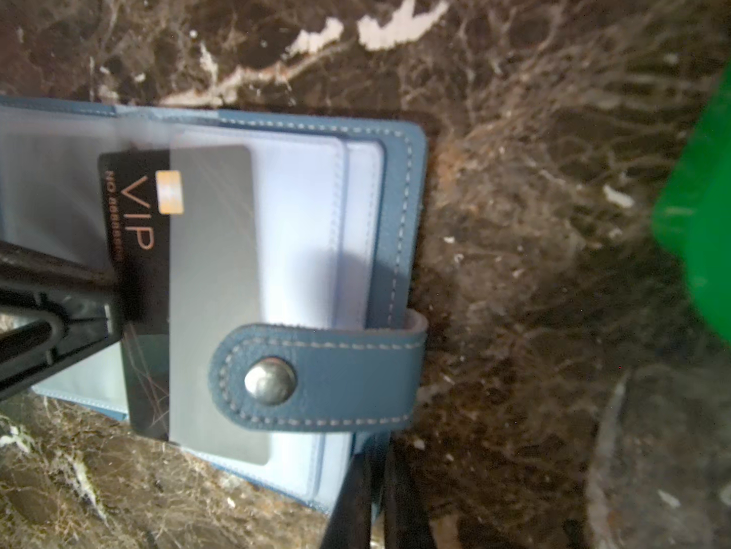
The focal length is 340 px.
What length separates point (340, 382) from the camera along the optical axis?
0.236ft

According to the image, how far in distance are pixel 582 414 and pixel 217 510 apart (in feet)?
0.407

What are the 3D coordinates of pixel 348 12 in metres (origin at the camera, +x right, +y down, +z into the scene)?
(-0.004, -0.060, 0.083)

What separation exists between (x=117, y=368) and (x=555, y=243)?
0.446 feet

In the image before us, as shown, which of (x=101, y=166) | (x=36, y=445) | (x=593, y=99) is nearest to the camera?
(x=593, y=99)

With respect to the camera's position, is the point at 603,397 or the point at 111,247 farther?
the point at 111,247

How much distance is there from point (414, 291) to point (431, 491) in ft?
0.171

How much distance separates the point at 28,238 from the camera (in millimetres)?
122

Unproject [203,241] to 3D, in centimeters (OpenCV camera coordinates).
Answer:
(-4.5, -0.8, 9.5)

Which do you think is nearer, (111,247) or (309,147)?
(309,147)

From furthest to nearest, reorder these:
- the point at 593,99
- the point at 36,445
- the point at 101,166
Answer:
the point at 36,445, the point at 101,166, the point at 593,99

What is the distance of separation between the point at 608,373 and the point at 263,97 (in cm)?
10.7

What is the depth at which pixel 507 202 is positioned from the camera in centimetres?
7.6

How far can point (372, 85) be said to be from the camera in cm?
8.4

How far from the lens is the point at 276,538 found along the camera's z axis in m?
0.116

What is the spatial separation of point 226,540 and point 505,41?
0.550 feet

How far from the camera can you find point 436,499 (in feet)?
0.305

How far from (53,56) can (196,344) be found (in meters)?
0.109

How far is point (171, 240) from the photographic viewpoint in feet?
0.325

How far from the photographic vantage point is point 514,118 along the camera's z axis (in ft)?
0.242

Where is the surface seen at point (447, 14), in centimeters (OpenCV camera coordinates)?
(1.8, -5.4, 7.5)

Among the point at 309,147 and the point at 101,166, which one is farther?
the point at 101,166

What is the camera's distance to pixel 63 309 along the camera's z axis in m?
0.096
